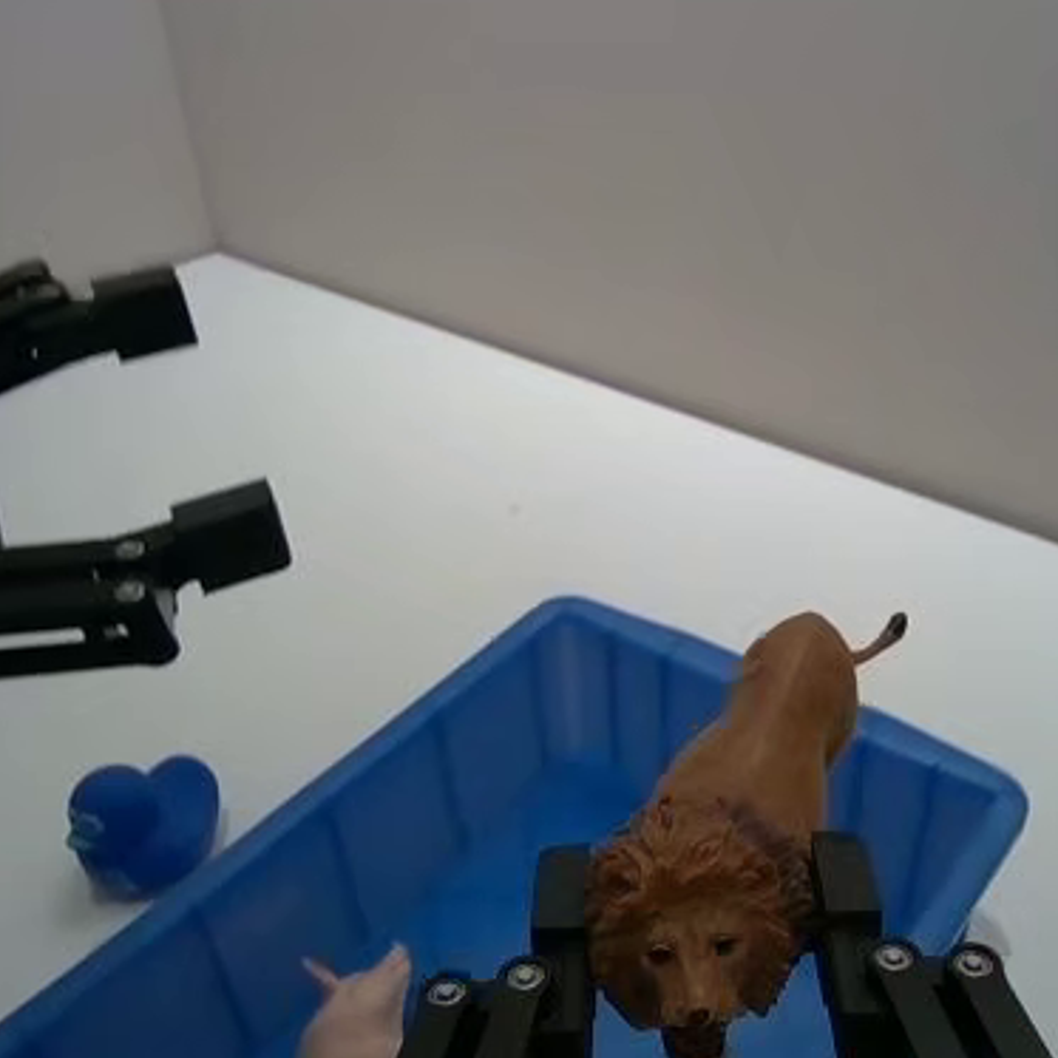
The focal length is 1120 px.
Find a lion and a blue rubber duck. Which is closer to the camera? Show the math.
Lion: at (753, 772), depth ≈ 17.7 cm
Blue rubber duck: at (146, 821), depth ≈ 36.8 cm
Depths: 17.7 < 36.8
Closer to the camera: lion
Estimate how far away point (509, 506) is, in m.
0.59
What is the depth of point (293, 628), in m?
0.51
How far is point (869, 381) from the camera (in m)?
0.59
